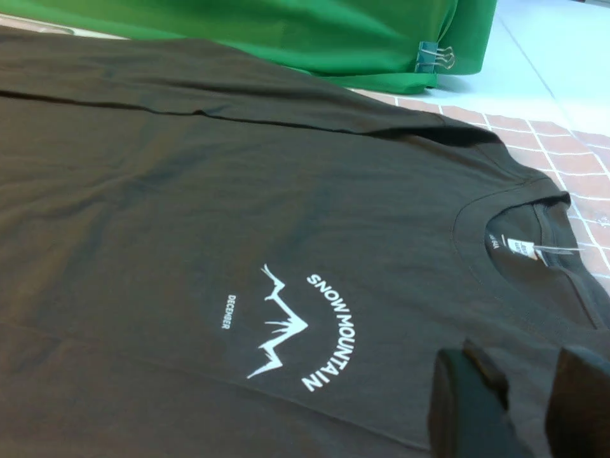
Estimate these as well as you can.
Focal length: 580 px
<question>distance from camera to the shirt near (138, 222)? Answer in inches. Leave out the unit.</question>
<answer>15.0</answer>
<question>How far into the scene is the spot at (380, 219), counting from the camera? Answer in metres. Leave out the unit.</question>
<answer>0.436</answer>
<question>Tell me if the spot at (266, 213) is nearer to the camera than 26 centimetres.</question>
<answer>No</answer>
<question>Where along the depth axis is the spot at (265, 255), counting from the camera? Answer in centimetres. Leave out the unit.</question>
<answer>37.7</answer>
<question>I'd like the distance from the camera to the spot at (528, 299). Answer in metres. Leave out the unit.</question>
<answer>0.385</answer>
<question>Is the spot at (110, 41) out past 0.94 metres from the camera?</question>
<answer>No</answer>
